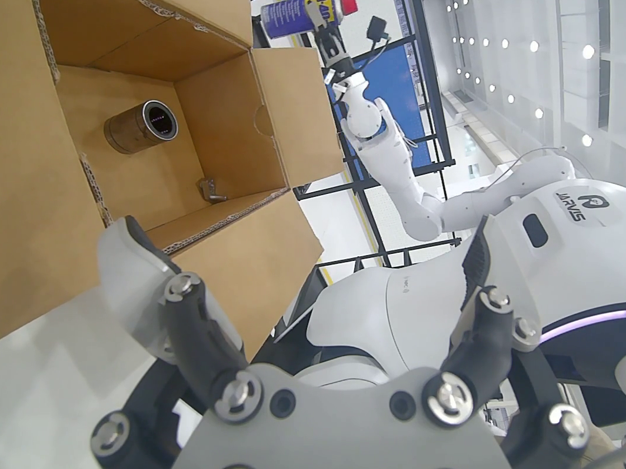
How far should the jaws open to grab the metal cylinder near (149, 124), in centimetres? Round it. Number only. 5
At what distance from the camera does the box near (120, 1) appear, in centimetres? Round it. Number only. 24
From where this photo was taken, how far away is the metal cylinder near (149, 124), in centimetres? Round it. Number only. 33
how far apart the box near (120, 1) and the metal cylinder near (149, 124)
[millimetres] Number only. 128
